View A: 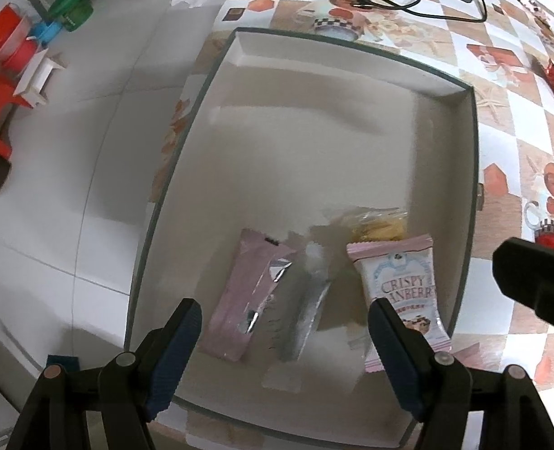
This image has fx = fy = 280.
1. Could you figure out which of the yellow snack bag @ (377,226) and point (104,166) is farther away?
point (104,166)
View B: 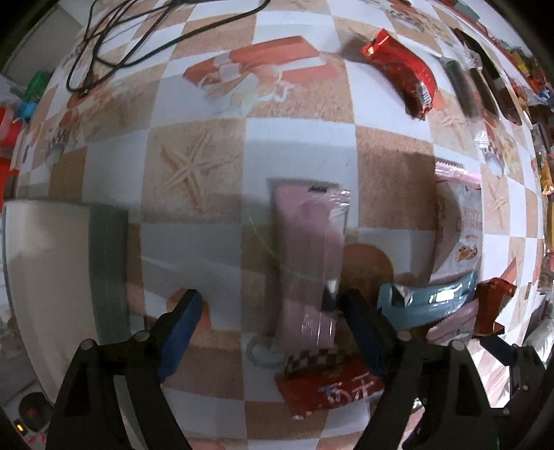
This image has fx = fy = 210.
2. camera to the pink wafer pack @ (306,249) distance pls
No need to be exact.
approx. 10 centimeters
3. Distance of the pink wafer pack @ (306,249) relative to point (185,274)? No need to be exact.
approx. 7 centimeters
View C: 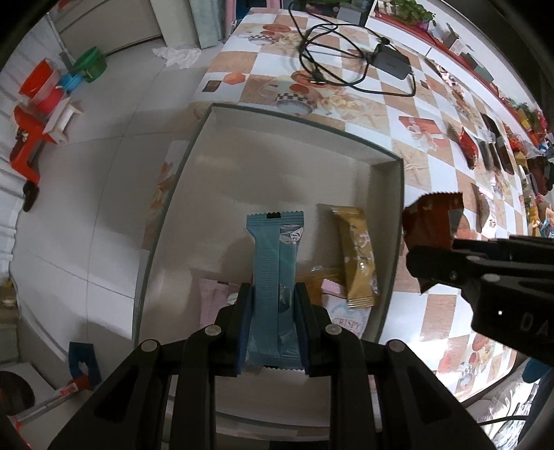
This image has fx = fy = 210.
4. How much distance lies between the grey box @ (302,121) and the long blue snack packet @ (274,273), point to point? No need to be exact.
approx. 15 centimeters
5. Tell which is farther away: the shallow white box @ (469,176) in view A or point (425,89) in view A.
point (425,89) in view A
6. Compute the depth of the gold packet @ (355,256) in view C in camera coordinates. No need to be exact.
approx. 17 centimeters
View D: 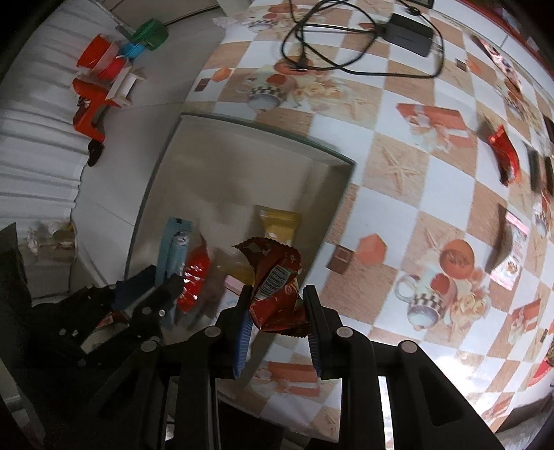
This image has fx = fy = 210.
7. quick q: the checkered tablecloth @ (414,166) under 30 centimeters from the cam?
yes
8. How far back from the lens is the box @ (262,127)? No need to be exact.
approx. 18 centimeters
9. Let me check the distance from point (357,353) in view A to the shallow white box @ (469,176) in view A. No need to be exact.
approx. 15 centimeters
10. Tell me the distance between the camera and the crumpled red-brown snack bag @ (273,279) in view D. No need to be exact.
approx. 10 centimeters
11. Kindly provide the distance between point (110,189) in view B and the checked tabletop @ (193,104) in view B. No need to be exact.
approx. 8 centimeters
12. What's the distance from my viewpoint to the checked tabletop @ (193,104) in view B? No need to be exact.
approx. 11 centimeters
